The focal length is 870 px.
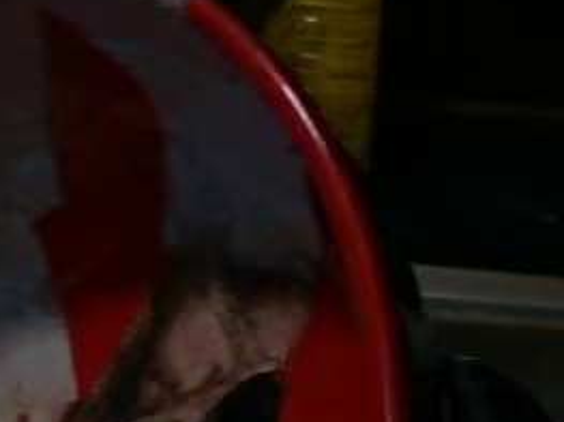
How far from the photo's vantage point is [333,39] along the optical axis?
489mm

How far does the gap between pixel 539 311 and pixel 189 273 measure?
0.345 meters

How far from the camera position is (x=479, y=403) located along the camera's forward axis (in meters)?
0.094

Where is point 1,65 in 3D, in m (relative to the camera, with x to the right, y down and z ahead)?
(-0.051, -0.026, 0.159)

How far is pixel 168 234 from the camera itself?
170 mm

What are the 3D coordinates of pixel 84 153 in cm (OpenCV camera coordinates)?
(-3.8, -1.1, 16.9)

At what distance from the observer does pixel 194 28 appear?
0.117 m

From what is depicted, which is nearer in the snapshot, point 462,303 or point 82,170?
point 82,170

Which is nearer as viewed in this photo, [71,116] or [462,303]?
[71,116]

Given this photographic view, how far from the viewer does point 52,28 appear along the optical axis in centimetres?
14.8

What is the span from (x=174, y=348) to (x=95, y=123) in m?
0.046

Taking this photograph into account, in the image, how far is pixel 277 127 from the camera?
121 millimetres

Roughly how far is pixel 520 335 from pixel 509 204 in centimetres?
9.4

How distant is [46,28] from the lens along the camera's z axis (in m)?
0.149

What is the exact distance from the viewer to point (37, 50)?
6.05 inches

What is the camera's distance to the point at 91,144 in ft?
0.549

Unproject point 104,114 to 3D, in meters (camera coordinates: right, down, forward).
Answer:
(-0.033, -0.018, 0.161)

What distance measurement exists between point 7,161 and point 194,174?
0.044m

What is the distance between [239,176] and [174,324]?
38 millimetres
